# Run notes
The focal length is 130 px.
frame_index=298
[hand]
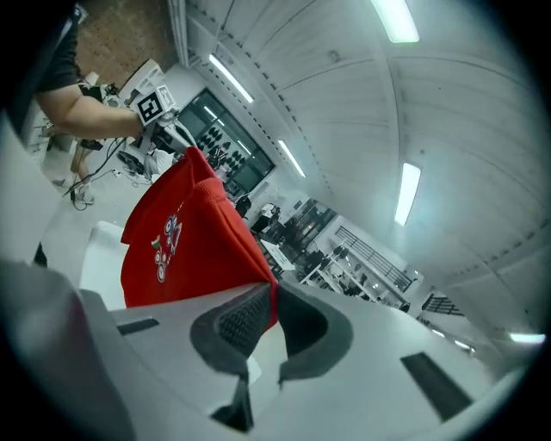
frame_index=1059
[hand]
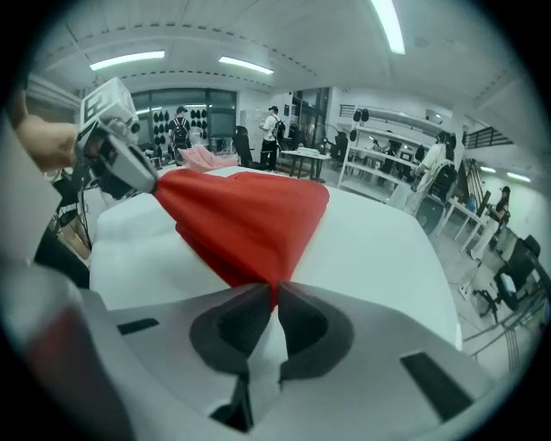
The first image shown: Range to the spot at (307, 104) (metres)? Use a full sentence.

The z-distance from the camera to the spot at (307, 104) is 1.62 m.

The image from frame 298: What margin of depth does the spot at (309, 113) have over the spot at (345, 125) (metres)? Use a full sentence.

Relative to the spot at (345, 125), the spot at (309, 113) is further back by 0.29 m.

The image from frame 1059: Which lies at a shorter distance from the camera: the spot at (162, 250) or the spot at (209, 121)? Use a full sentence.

In the comparison between the spot at (162, 250) and the spot at (209, 121), the closer to the camera is the spot at (162, 250).

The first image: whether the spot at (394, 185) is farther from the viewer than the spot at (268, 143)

No.

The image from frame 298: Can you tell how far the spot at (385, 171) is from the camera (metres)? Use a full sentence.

From the look of it, the spot at (385, 171) is 1.50 m from the camera.

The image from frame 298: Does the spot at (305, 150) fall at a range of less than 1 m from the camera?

No.

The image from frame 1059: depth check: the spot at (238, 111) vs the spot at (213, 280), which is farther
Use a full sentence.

As for the spot at (238, 111) and the spot at (213, 280), the farther away is the spot at (238, 111).

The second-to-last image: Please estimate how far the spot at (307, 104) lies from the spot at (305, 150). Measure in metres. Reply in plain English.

Straight-line distance, the spot at (307, 104) to the spot at (305, 150): 1.14 m.

